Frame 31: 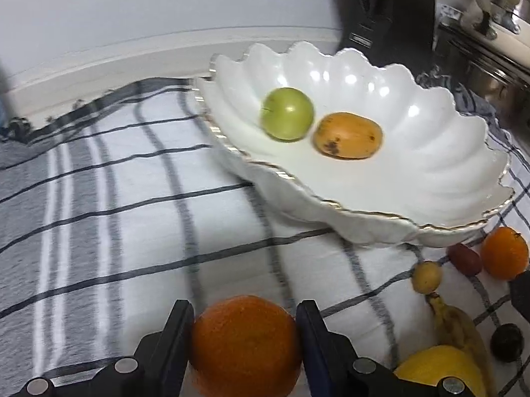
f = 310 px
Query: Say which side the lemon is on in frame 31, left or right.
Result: right
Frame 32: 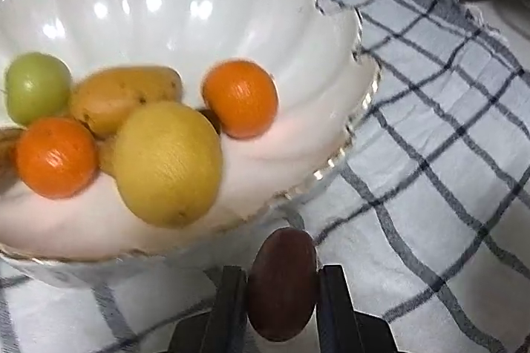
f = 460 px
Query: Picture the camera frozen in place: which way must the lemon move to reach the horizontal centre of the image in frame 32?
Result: right
